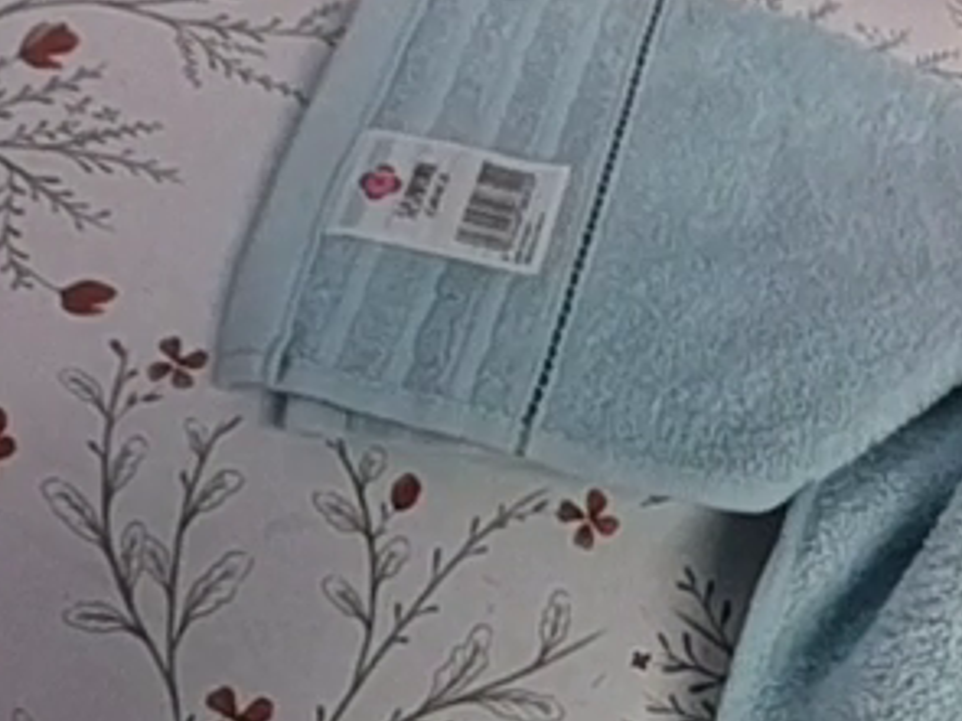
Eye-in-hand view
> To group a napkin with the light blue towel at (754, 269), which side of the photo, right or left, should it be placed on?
right
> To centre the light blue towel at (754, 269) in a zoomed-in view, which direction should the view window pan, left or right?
right
